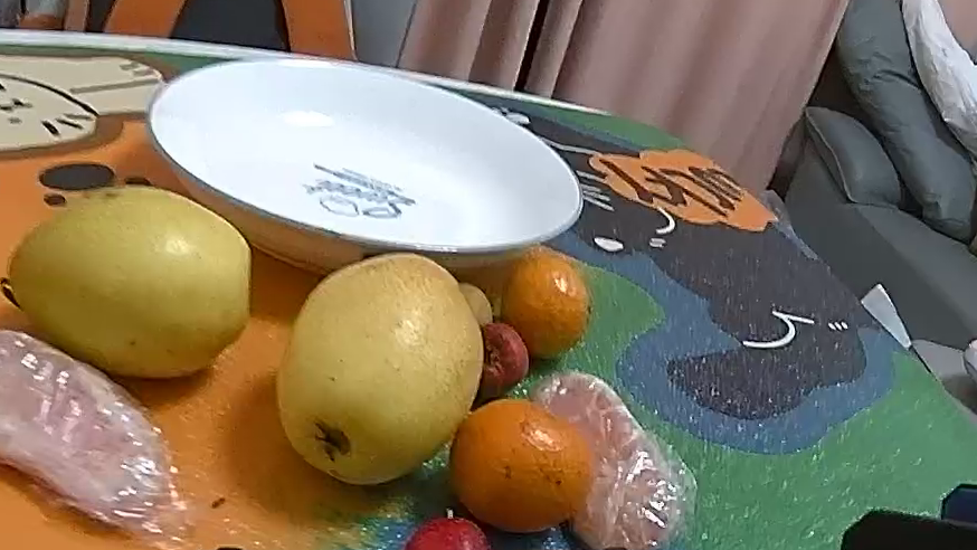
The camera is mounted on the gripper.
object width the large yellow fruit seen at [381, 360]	56mm
